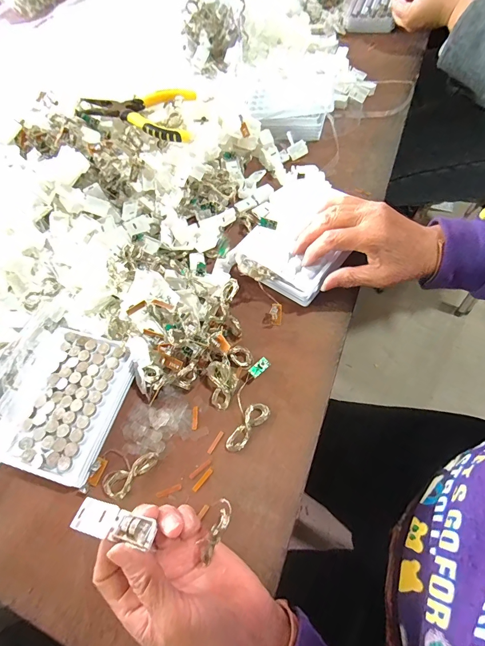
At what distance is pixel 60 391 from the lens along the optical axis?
0.312 metres

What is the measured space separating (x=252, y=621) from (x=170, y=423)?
156 millimetres

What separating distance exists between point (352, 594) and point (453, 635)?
1.275 ft

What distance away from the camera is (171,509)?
23.0cm

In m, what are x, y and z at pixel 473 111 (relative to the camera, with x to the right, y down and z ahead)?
(0.473, -0.432, 0.691)

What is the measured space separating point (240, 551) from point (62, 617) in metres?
0.141

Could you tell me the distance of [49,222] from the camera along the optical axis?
1.254 ft

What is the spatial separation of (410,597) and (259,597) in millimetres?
134

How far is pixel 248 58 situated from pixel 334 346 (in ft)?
1.888

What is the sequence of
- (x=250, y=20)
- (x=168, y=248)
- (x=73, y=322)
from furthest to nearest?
(x=250, y=20) → (x=168, y=248) → (x=73, y=322)

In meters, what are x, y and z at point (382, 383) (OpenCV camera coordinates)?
(0.415, 0.181, 1.003)

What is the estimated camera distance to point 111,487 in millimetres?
289

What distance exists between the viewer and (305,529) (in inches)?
18.47

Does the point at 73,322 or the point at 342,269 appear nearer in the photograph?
the point at 342,269

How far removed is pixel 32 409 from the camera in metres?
0.308

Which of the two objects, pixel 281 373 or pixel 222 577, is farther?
pixel 281 373

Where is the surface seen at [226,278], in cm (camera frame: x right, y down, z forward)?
(-1.7, -4.8, 36.3)

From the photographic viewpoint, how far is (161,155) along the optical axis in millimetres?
448

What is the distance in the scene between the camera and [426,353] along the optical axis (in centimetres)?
105.9

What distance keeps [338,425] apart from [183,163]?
1.427 feet

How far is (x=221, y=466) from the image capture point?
11.42 inches

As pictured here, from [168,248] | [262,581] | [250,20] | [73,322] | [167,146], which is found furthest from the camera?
[250,20]
